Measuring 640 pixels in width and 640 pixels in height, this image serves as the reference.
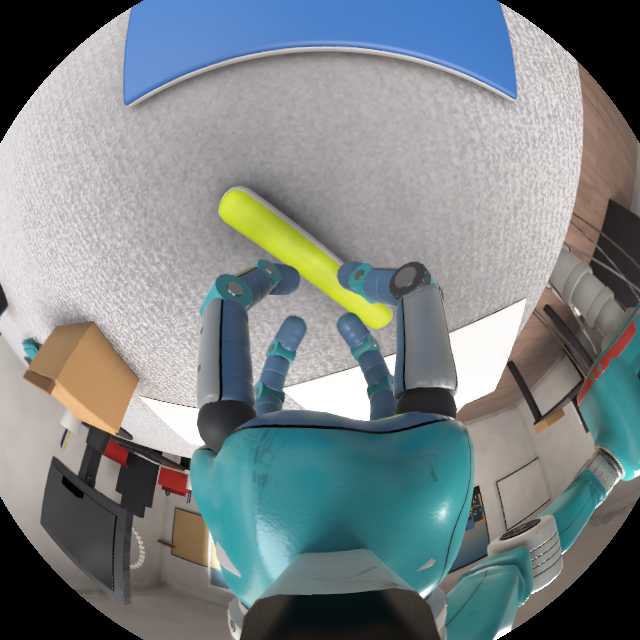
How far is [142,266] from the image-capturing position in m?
0.160

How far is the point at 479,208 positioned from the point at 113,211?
1.059 ft

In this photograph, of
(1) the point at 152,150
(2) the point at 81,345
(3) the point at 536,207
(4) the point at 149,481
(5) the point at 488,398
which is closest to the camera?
(1) the point at 152,150

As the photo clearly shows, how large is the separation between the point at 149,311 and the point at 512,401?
4516mm

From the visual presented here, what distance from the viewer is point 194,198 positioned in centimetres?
12.9

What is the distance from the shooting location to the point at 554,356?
181.7cm

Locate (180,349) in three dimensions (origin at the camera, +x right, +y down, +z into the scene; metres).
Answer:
(-0.175, 0.037, 0.237)

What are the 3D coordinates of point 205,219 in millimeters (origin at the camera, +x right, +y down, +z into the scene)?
(-88, -77, 141)

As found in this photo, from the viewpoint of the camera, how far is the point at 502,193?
12.3 centimetres

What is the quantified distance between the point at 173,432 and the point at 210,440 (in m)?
0.659

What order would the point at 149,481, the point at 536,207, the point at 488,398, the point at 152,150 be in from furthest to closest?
the point at 488,398 > the point at 149,481 > the point at 536,207 > the point at 152,150

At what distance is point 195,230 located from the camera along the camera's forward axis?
0.478 ft

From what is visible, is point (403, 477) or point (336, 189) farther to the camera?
point (336, 189)

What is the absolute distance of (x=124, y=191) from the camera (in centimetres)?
11.0

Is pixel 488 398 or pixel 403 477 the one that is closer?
pixel 403 477

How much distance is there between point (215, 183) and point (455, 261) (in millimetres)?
210

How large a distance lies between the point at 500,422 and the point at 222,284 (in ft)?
14.400

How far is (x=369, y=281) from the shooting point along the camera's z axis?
0.279 ft

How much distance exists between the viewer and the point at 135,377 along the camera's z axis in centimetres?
27.7

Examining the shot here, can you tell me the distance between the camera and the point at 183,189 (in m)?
0.122

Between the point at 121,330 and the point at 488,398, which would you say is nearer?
the point at 121,330

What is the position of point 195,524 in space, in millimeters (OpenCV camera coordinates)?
(-1689, 2775, 1707)

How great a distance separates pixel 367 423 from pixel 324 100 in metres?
0.168
